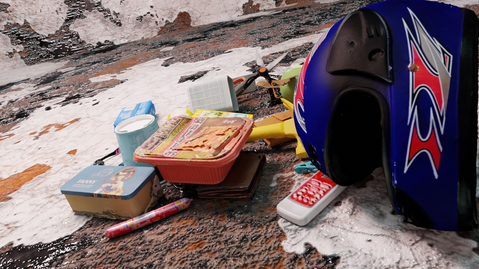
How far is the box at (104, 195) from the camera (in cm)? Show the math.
Edges: (60, 189), (162, 192)
Real size across the view ≈ 18.7 cm
Size in the image = √((162 − 60)² + (192 − 189)²) = 102 px
Focal length ≈ 340 px
Depth = focal length × real size / size in the image = 340 × 18.7 / 102 = 62.3 cm
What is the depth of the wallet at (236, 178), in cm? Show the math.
Edges: (199, 197), (265, 155)
Real size across the view ≈ 14.2 cm
Size in the image = √((265 − 199)² + (197 − 155)²) = 78 px
Depth = focal length × real size / size in the image = 340 × 14.2 / 78 = 61.9 cm
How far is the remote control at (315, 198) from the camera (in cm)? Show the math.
Edges: (286, 219), (330, 179)
Real size across the view ≈ 9.3 cm
Size in the image = √((330 − 286)² + (219 − 179)²) = 59 px
Depth = focal length × real size / size in the image = 340 × 9.3 / 59 = 53.6 cm
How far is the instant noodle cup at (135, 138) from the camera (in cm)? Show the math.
Edges: (118, 124), (160, 178)
Real size across the view ≈ 13.7 cm
Size in the image = √((160 − 118)² + (178 − 124)²) = 68 px
Depth = focal length × real size / size in the image = 340 × 13.7 / 68 = 68.5 cm
